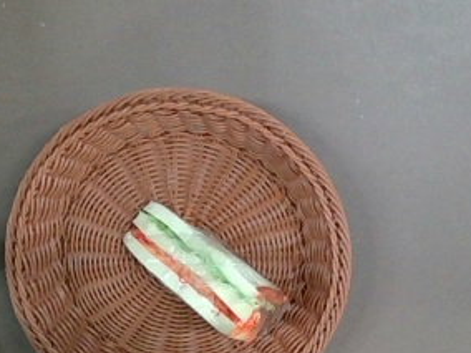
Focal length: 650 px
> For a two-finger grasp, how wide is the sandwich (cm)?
5.2
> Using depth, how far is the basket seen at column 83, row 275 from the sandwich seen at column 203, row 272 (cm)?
14.2
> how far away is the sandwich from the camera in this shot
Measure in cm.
50.5
